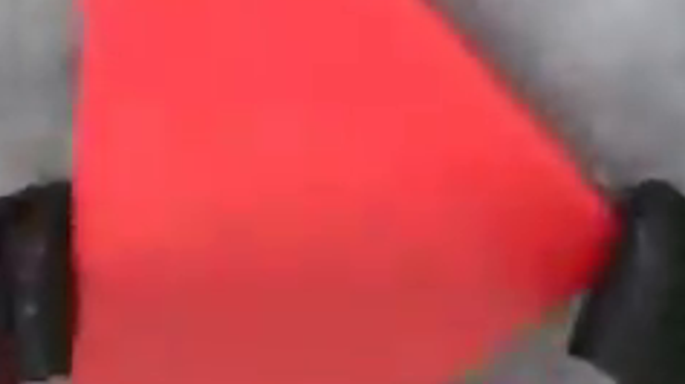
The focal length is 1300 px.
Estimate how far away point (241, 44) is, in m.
0.097
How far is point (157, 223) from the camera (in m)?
0.104
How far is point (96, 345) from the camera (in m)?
0.109
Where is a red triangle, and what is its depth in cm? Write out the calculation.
Pixel: (325, 215)
Endpoints: (79, 141), (565, 153)
Apparent size = sqrt((565 - 79)**2 + (153 - 141)**2) = 486 px
Physical size ~ 3.9 cm
Depth = focal length * physical size / apparent size = 1300 * 3.9 / 486 = 10.4 cm
